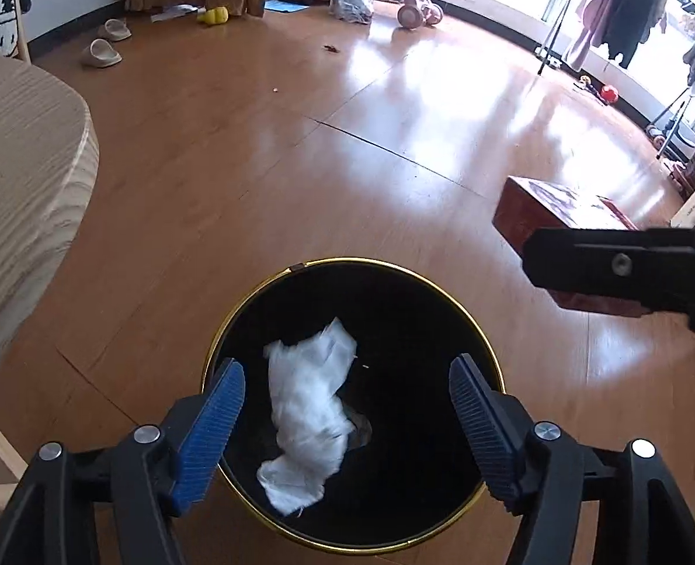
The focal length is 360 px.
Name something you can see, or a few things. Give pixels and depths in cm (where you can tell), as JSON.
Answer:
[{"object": "crumpled white tissue", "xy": [310, 406]}, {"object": "box", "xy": [546, 210], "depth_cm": 10.9}]

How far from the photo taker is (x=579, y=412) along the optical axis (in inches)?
23.02

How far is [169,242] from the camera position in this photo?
1.982 ft

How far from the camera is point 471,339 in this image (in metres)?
0.314

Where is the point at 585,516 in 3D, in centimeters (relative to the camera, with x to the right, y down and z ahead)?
(43.4, 43.0, 44.1)

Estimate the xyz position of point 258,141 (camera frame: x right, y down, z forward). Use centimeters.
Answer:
(-21.6, -34.1, 80.8)

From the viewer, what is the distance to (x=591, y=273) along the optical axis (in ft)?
0.280

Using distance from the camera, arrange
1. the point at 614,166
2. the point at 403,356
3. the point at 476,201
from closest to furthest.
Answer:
1. the point at 403,356
2. the point at 476,201
3. the point at 614,166

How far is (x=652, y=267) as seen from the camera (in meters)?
0.069

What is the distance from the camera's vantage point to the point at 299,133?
0.857m

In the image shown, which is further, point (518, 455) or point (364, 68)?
point (364, 68)

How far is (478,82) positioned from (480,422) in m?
1.690

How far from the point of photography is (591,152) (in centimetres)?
131.0

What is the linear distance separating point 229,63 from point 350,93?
444 mm

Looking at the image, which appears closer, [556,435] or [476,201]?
[556,435]

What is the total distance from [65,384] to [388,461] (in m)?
0.501

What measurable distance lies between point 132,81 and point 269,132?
591 millimetres

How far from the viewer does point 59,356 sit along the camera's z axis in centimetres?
43.6
